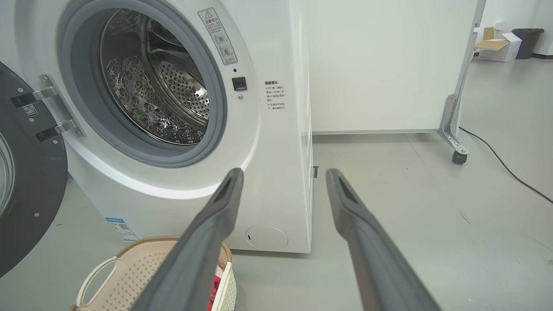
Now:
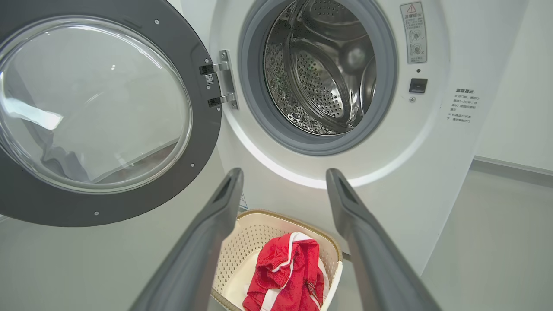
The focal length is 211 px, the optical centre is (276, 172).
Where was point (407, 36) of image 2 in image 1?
[214, 40]
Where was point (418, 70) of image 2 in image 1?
[234, 69]
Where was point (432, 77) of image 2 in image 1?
[247, 74]
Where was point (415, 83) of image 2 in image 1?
[237, 81]
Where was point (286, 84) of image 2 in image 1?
[156, 97]
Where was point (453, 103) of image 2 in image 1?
[267, 94]
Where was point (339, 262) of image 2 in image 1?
[228, 263]
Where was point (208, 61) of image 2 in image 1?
[23, 90]
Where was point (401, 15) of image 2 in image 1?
[202, 21]
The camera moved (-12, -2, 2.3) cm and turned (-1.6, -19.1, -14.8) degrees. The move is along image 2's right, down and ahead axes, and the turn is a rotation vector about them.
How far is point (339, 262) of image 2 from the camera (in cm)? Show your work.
Same point in image 1: (228, 263)
Lens distortion: small
With the camera's turn undone = (228, 263) rotated by (1.6, 19.1, 14.8) degrees = (279, 247)
Shift in x = 279 − 339 = -60 px
Pixels from centre = 279 − 276 = 3 px
Depth = (focal length × move right − pixels from centre × move ahead) ÷ shift = (211 × (-12) − 3 × 2.3) ÷ (-60) = (-2532 − 6.9) ÷ (-60) = -2538.9 ÷ (-60) = 42.3 cm
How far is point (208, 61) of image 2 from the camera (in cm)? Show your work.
Same point in image 1: (23, 90)
Lens distortion: too large to triangulate
Depth by eye ≈ 45.1 cm
